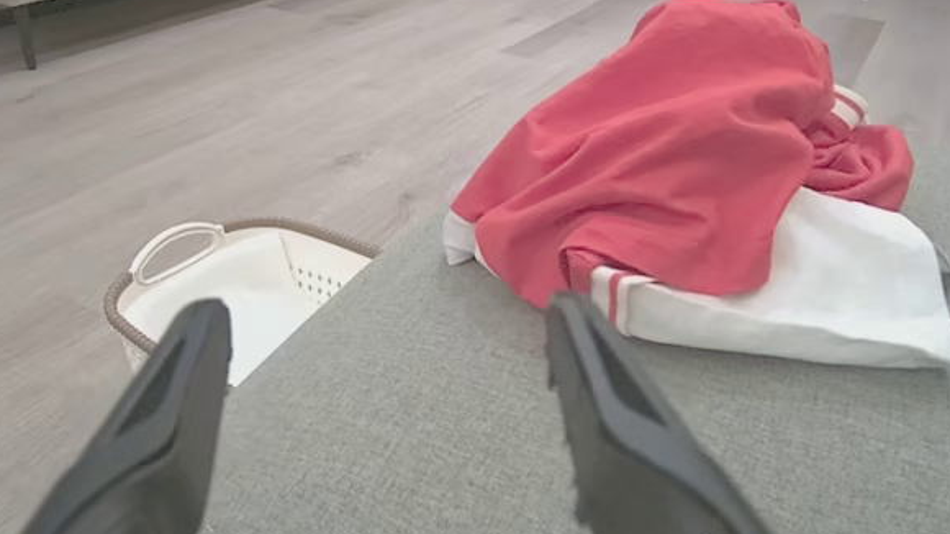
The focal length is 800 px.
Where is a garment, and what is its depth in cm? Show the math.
Location: (641, 177)
Opposite edges: (588, 73), (762, 282)
Size in the image = √((762 − 588)² + (282 − 73)²) = 272 px
Actual size ≈ 11.0 cm
Distance from the camera = focal length × actual size / size in the image = 800 × 11.0 / 272 = 32.4 cm
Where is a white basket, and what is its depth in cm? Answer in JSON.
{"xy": [271, 267], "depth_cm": 84.7}
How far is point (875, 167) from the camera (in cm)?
37.0
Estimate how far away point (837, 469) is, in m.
0.255
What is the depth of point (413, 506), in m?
0.261
